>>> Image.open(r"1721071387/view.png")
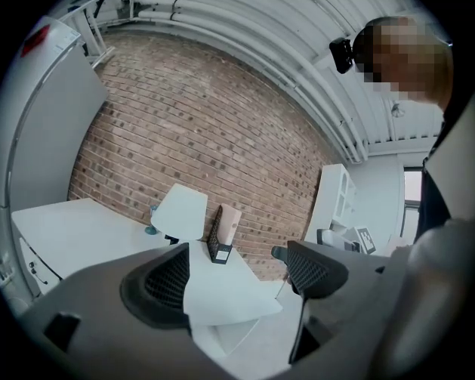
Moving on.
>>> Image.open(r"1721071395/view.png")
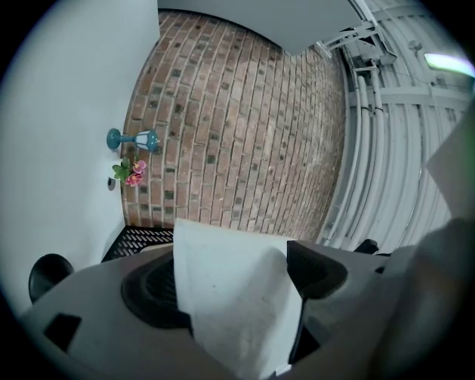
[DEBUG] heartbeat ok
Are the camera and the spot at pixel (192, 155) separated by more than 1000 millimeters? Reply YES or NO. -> NO
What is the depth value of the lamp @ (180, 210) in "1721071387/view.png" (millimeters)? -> It's about 366 millimeters away.
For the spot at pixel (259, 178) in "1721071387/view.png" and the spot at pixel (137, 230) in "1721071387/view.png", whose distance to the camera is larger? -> The spot at pixel (259, 178) in "1721071387/view.png" sits farther back.
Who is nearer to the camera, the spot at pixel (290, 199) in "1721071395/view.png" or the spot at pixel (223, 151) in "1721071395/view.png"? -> The spot at pixel (223, 151) in "1721071395/view.png", it seems.
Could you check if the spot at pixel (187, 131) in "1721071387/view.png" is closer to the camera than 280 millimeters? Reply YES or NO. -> NO
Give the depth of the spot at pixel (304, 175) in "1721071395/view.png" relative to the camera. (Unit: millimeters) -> The spot at pixel (304, 175) in "1721071395/view.png" sits about 766 millimeters away.
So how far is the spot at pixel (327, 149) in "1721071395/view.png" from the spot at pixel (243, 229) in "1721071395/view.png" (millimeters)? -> About 975 millimeters.
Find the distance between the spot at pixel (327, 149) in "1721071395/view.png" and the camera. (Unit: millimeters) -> Depth: 819 millimeters.
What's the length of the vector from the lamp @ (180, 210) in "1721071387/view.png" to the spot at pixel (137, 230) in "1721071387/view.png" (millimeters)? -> I'd say 446 millimeters.
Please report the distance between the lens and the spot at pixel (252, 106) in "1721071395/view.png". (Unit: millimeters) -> Close to 490 millimeters.
